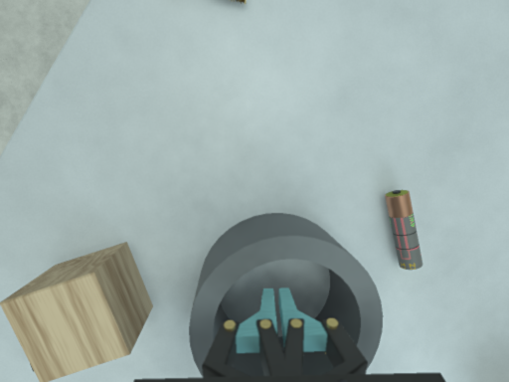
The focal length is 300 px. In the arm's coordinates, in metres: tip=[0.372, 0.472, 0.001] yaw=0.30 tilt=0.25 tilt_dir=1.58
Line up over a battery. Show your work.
Battery: at (404, 229)
Spot straight below the gripper: (265, 261)
Offset right in the image ≈ 0.085 m
Offset up in the image ≈ 0.022 m
Image right, in the arm's axes = (cos(yaw), sin(yaw)) = (cos(0.30), sin(0.30)) = (0.955, 0.296)
Image up, in the arm's axes = (-sin(yaw), cos(yaw)) = (-0.296, 0.955)
Move = offset right · image right + offset up · image up = 0.085 · (0.955, 0.296) + 0.022 · (-0.296, 0.955) = (0.075, 0.046) m
Goal = tip + move = (0.372, 0.472) + (0.075, 0.046) = (0.447, 0.518) m
Distance to move = √(0.075² + 0.046²) = 0.088 m
Lined up before moving (within 0.02 m)? 0.088 ≥ 0.02, so no
